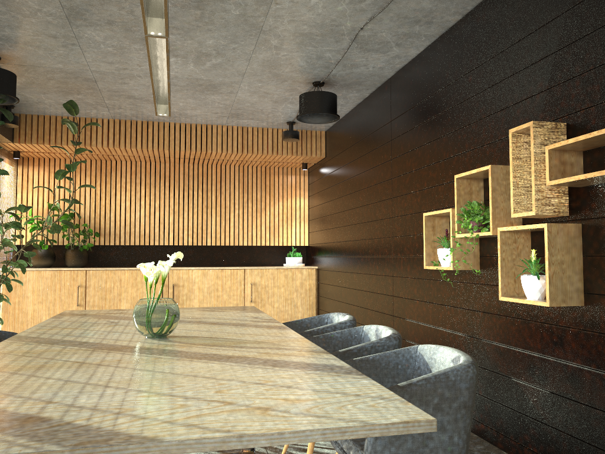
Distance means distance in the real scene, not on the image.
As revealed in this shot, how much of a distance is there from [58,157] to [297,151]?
391 cm

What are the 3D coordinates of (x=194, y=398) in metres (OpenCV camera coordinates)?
(-0.39, 0.62, 1.89)

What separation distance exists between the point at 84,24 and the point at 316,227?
523 cm

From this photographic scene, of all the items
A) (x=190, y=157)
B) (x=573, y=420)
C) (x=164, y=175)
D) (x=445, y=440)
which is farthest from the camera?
(x=164, y=175)

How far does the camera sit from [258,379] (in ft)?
7.13

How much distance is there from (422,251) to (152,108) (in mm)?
4309

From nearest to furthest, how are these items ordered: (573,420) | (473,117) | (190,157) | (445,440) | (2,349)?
(445,440)
(2,349)
(573,420)
(473,117)
(190,157)

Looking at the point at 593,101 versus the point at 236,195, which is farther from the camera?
the point at 236,195

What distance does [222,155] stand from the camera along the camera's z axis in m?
8.42

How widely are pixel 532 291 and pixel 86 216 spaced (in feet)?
24.4

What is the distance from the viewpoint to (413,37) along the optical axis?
16.2 feet

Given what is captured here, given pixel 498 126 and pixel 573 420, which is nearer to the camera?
pixel 573 420

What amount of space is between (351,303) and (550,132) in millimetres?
4375

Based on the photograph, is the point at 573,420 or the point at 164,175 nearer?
the point at 573,420

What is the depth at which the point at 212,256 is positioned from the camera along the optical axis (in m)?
9.37

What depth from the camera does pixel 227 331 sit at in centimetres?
359

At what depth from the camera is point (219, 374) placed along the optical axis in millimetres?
2272

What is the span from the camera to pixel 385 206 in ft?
20.0

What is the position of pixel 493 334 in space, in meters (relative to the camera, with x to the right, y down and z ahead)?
(1.46, 0.82, 4.02)

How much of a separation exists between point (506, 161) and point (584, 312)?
1.26 meters

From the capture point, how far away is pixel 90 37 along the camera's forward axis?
16.1 ft

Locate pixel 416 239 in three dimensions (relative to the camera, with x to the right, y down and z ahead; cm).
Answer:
(115, 12, 532)

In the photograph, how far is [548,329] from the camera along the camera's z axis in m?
3.42
